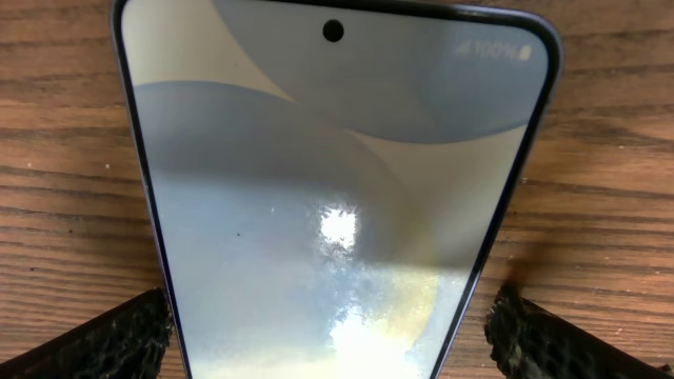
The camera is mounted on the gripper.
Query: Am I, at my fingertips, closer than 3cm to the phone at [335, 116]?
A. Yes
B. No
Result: B.
